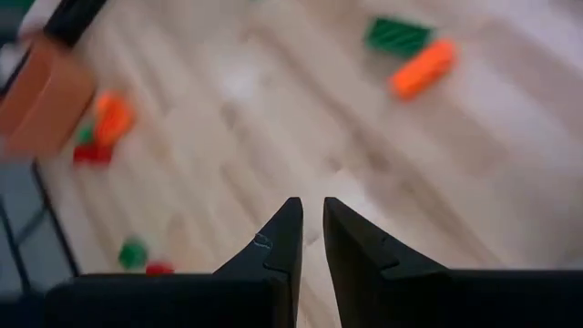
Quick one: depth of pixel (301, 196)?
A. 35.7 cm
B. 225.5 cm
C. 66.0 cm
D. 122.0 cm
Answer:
A.
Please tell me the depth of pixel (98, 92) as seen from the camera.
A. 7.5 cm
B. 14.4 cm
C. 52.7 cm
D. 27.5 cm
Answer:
C.
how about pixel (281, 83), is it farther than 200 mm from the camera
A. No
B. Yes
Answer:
B.
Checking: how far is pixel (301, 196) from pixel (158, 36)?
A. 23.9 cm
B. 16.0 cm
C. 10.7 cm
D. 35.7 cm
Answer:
D.
